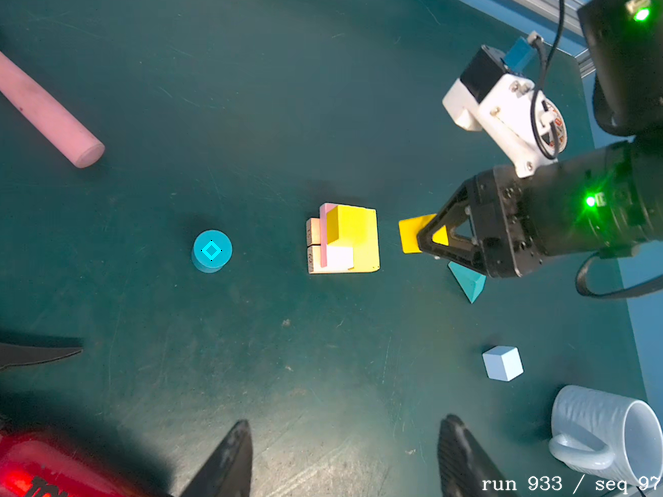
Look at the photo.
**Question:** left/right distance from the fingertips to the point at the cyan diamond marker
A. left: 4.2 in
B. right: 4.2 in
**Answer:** A.

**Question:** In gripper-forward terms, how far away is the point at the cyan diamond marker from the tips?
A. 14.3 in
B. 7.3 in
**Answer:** B.

